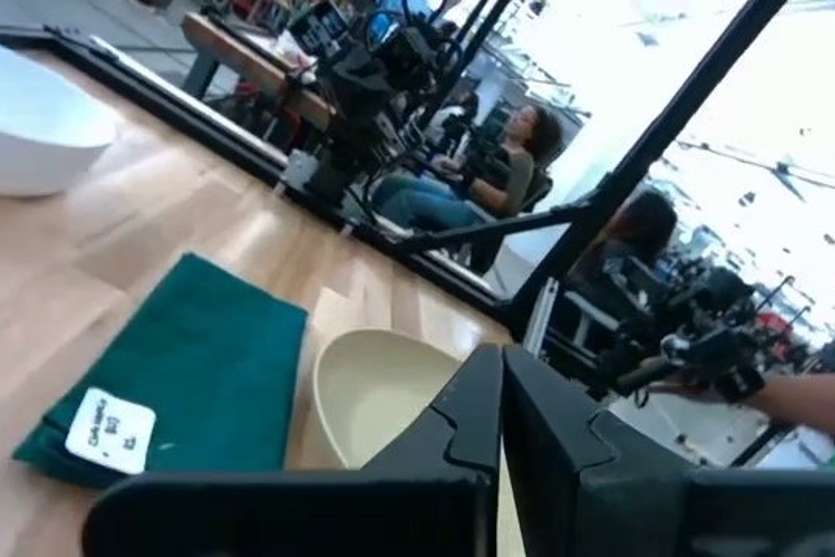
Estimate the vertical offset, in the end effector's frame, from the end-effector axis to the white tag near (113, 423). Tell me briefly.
Go 9.5 cm down.
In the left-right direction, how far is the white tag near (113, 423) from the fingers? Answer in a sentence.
Centering the tool tip on the white tag near (113, 423) calls for a sideways translation of 18.5 cm to the left.
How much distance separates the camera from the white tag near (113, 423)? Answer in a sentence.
The distance between the lens and the white tag near (113, 423) is 24.8 cm.
